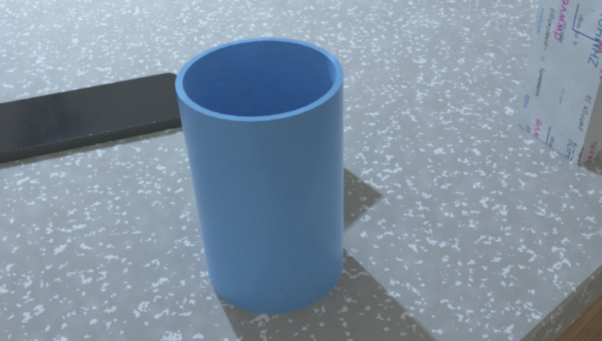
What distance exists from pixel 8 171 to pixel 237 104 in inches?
7.38

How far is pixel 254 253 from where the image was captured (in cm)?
29.6

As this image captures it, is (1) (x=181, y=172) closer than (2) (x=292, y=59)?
No

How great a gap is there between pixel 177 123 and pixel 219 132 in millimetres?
200

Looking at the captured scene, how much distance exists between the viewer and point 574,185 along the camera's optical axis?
39.0 cm

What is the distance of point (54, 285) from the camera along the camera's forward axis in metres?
0.34

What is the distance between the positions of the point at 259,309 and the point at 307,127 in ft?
0.34

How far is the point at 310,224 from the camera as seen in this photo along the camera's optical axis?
0.29 meters

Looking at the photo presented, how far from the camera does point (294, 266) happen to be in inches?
11.95

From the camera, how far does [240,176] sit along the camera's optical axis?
27.0 cm

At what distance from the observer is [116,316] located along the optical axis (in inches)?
12.72

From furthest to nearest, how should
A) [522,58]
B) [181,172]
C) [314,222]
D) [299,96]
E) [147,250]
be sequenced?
[522,58]
[181,172]
[147,250]
[299,96]
[314,222]

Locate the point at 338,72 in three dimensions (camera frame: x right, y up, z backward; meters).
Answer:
(0.016, 0.042, -0.281)

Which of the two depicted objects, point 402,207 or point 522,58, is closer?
point 402,207

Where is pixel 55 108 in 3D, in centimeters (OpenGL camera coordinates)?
(-17.4, 4.4, -46.6)

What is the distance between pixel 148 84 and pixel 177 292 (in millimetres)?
206

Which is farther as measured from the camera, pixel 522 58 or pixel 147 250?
pixel 522 58

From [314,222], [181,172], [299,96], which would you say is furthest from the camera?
[181,172]

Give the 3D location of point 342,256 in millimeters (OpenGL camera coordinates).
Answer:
(21, -44, -337)

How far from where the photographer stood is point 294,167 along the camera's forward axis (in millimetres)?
270

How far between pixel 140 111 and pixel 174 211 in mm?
106

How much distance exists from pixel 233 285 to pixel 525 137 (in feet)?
0.74

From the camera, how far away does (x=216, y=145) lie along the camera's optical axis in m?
0.27
